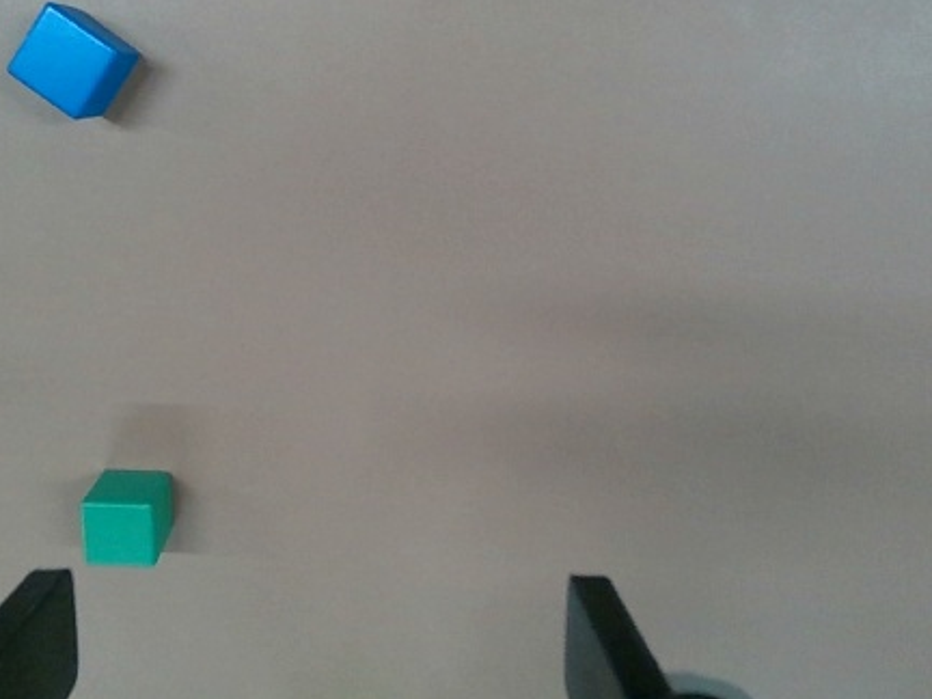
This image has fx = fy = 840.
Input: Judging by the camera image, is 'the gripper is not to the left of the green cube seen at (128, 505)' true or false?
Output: true
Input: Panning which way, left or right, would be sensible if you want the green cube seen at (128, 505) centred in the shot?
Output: left
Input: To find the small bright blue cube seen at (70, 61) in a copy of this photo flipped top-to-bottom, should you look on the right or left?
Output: left
